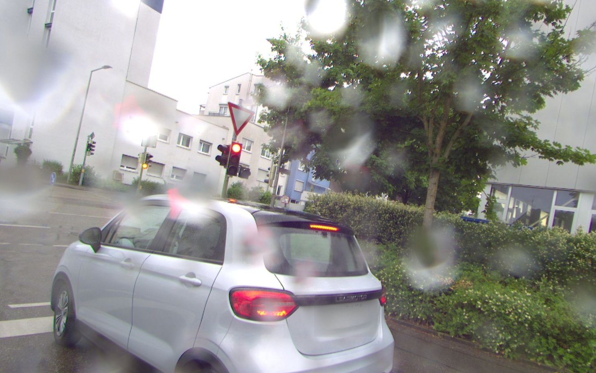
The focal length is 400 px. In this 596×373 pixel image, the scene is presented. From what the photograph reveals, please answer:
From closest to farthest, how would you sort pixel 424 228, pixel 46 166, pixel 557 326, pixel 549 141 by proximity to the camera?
pixel 557 326 → pixel 549 141 → pixel 424 228 → pixel 46 166

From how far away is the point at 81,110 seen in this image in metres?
32.7

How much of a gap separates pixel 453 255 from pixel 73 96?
32.6 metres

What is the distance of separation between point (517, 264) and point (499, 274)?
450 millimetres

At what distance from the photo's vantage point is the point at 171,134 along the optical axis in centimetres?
3979

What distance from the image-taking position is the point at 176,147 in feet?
132

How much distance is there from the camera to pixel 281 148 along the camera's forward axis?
1711 cm

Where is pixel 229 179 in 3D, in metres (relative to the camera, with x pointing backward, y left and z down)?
(-44.76, 7.54, -0.72)

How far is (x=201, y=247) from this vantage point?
3125mm

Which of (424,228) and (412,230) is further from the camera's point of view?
(412,230)

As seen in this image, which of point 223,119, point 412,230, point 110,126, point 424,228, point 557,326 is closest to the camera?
point 557,326

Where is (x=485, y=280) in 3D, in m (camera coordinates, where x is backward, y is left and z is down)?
(-6.46, -3.14, 1.50)

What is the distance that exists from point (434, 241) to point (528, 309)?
3248 mm

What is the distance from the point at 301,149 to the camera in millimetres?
18125

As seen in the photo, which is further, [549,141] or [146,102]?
[146,102]

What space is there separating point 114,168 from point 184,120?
27.8 ft

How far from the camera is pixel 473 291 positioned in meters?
6.05

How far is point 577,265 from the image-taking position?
617 cm

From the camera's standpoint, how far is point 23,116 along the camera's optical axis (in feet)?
104

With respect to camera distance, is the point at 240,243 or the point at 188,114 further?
the point at 188,114

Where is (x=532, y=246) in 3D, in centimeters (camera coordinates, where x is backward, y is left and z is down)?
(-678, -411, 101)

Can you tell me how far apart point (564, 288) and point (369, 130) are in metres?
4.73

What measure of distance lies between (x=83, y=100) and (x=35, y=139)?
4.57 meters
